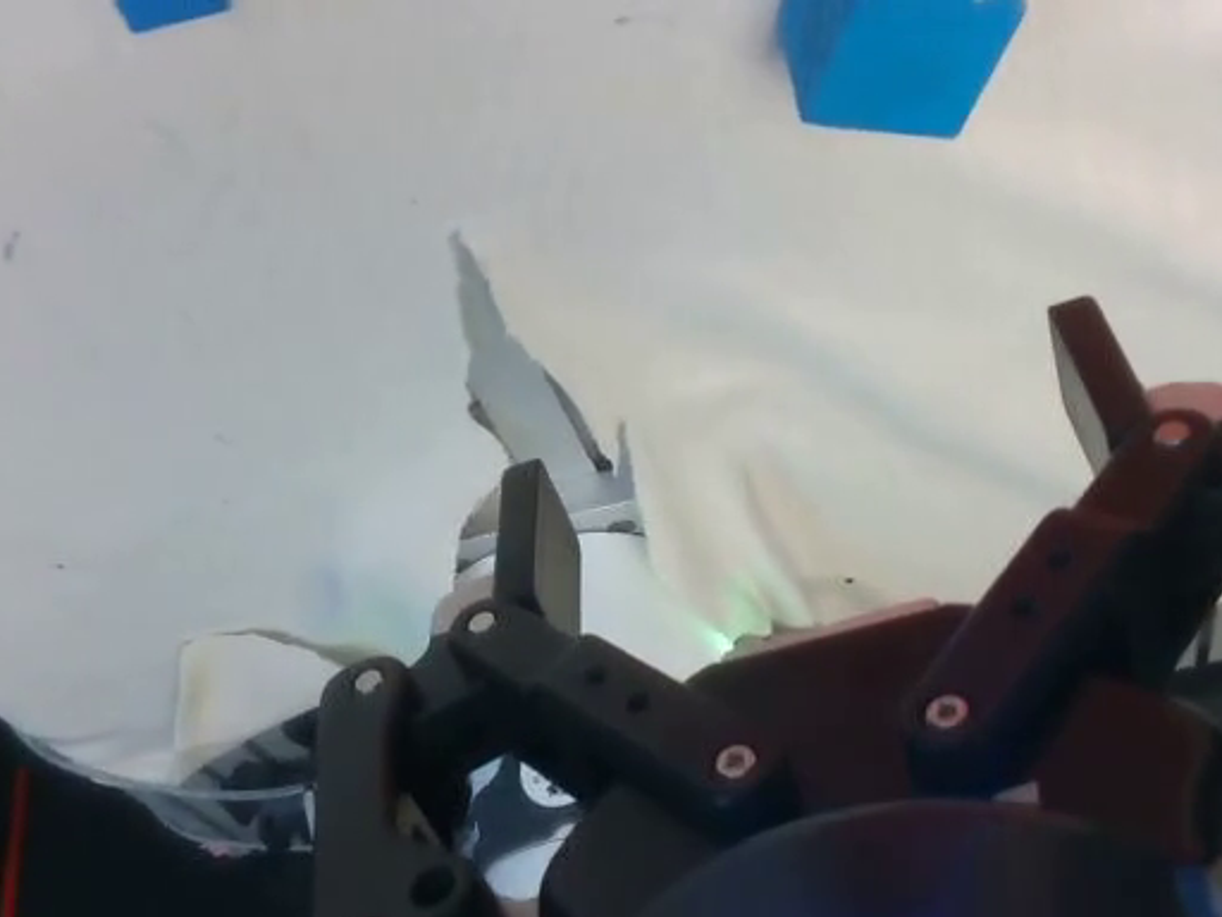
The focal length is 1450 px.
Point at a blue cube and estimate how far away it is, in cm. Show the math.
Position in the image: (898, 56)
Edges: (788, 69), (996, 69)
Apparent size = 996 - 788 = 208 px
True size ≈ 5.9 cm
Depth = focal length · true size / apparent size = 1450 · 5.9 / 208 = 41.1 cm
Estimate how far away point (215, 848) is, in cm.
100.4
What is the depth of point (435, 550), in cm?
68.7
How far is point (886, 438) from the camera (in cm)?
64.9
